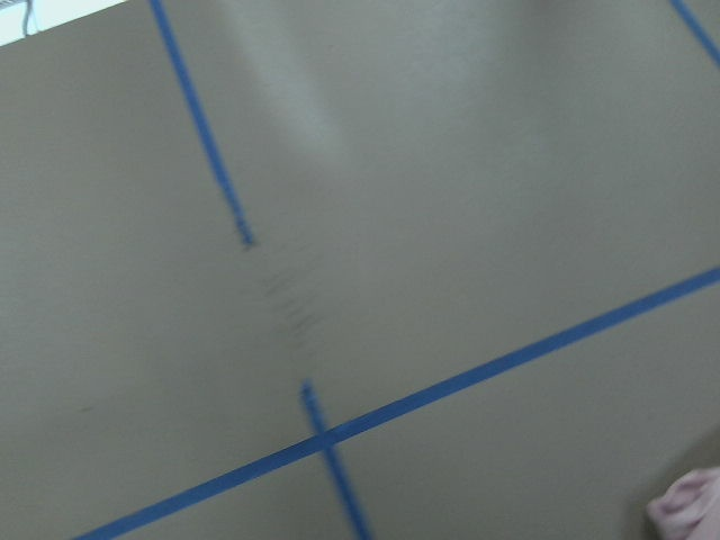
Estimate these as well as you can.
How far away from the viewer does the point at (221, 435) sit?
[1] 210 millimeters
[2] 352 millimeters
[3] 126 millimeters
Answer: [2]
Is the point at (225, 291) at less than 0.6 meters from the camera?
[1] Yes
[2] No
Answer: [1]
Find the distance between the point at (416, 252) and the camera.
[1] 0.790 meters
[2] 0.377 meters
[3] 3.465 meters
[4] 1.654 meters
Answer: [2]
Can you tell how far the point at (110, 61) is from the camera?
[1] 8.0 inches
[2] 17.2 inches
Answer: [2]
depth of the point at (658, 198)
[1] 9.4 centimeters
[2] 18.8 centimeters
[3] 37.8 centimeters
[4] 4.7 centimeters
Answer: [3]
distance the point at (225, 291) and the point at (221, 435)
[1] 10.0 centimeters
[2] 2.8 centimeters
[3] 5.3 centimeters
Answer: [1]
